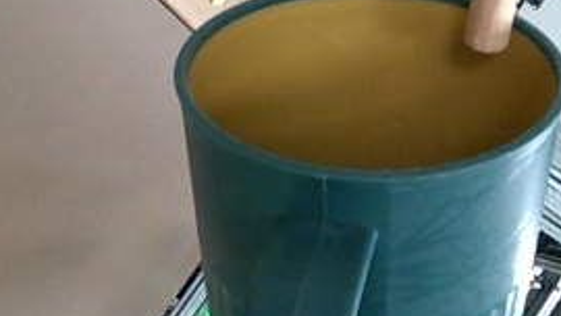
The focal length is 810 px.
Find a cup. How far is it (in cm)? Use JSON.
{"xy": [318, 252], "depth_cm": 13.6}
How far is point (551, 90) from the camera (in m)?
0.173
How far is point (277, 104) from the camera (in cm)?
19.8
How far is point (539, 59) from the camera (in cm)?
18.1
